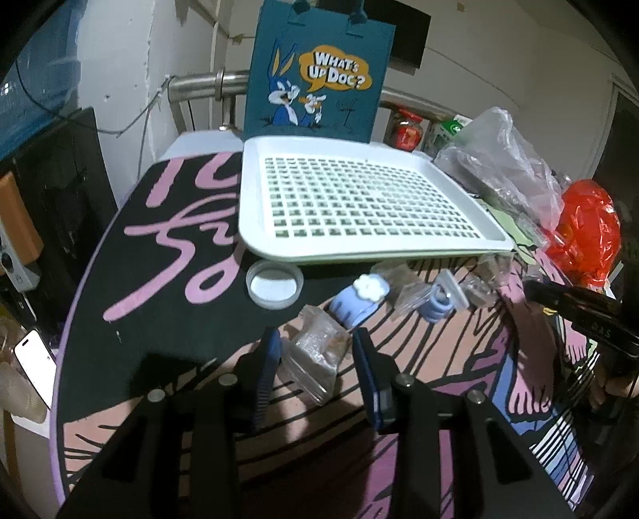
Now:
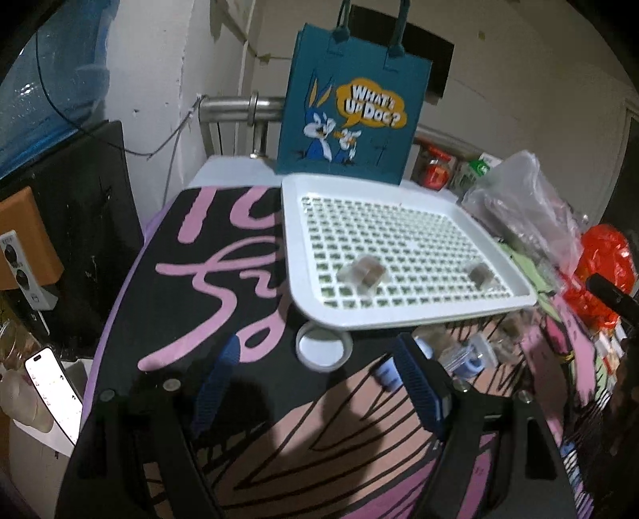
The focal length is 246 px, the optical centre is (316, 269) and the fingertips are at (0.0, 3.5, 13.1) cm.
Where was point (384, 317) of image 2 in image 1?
[337, 249]
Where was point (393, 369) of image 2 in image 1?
[346, 301]
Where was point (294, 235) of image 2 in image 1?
[249, 183]
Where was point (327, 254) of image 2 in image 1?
[285, 203]
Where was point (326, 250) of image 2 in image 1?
[284, 200]
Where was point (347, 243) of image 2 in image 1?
[306, 193]
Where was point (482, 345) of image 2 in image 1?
[450, 285]
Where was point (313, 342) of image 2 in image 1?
[266, 281]
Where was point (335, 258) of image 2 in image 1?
[293, 205]
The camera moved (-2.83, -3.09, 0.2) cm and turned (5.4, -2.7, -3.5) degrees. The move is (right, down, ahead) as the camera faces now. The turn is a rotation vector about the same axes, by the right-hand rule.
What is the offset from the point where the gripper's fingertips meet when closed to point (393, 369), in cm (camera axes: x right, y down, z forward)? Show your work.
Same point in image 1: (346, 301)
Lens distortion: too large to triangulate
Depth by eye ≈ 15.2 cm
Right of the camera ≈ 5.3 cm
Down from the camera ≈ 6.8 cm
Offset = (right, down, depth) - fingertips = (5.3, 6.8, 15.2) - (0.0, 3.5, 13.1) = (5.3, 3.3, 2.1) cm
Between the fingers? no
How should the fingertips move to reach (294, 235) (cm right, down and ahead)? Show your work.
Same point in image 1: (249, 183)
Lens distortion: too large to triangulate
Depth by eye ≈ 22.0 cm
Right of the camera = (x - centre x) * depth / focal length = (294 - 316) * 22.0 / 246 = -2.0 cm
Down from the camera = (y - centre y) * depth / focal length = (235 - 269) * 22.0 / 246 = -3.0 cm
Offset = (right, down, depth) - fingertips = (-2.0, -3.0, 22.0) - (0.0, 3.5, 13.1) = (-2.0, -6.5, 8.9) cm
Between the fingers? no
